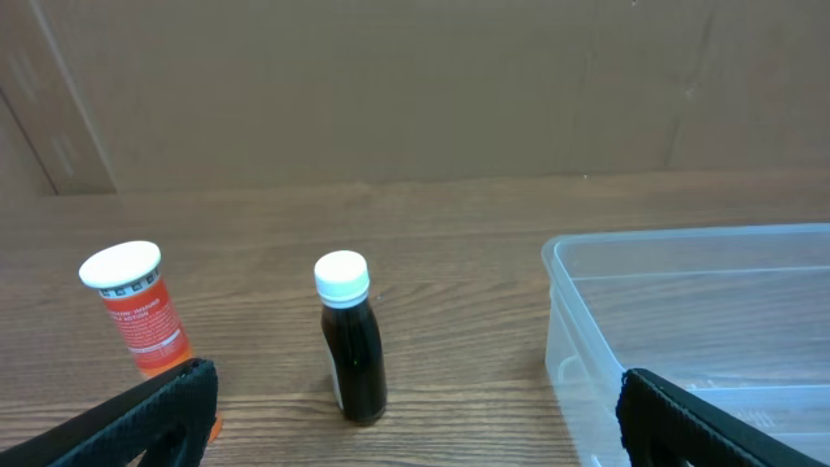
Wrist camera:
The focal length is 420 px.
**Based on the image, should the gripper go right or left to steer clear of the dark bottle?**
right

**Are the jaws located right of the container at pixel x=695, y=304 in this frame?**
No

